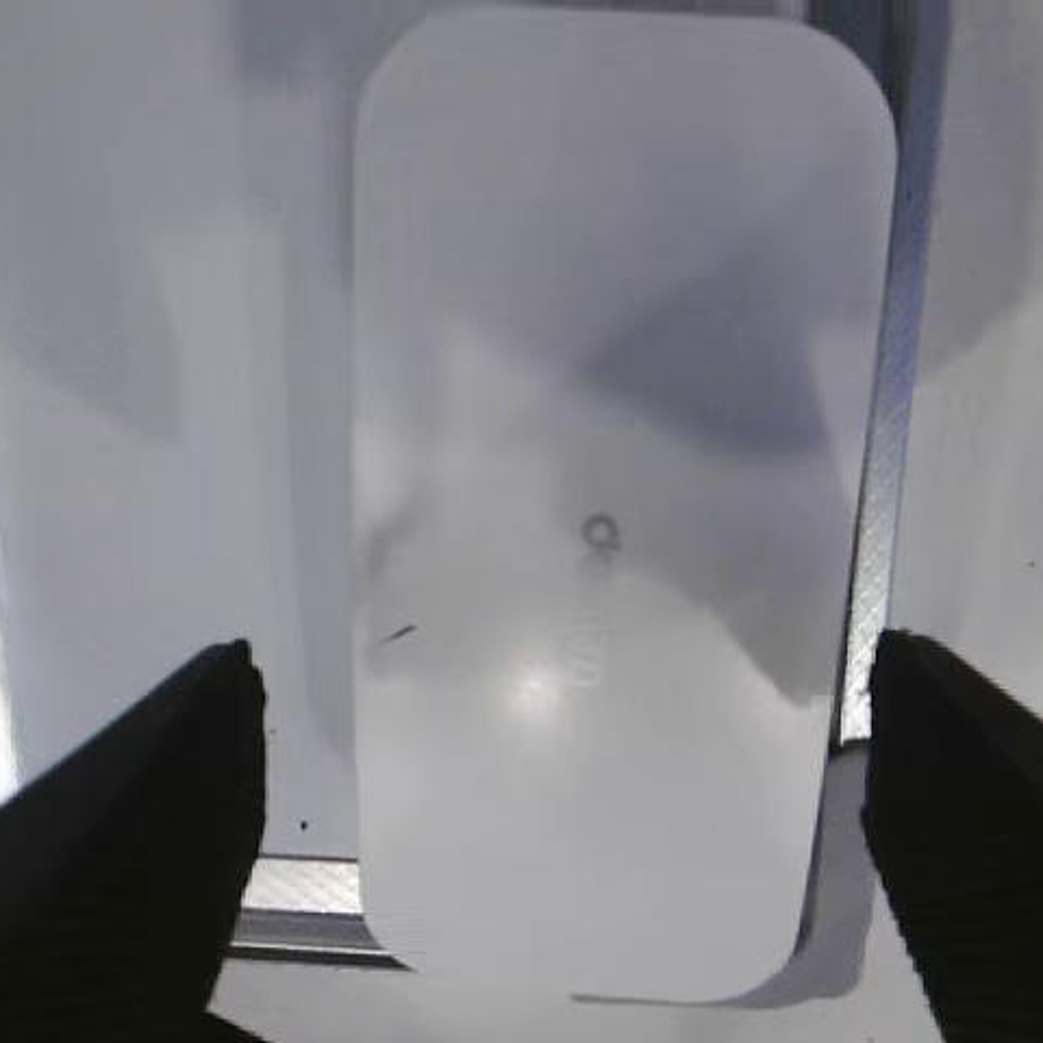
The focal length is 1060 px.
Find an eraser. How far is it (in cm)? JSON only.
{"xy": [609, 500], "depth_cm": 13.1}
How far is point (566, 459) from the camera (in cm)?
13.1
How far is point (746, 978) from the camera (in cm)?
15.3
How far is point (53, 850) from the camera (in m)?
0.08
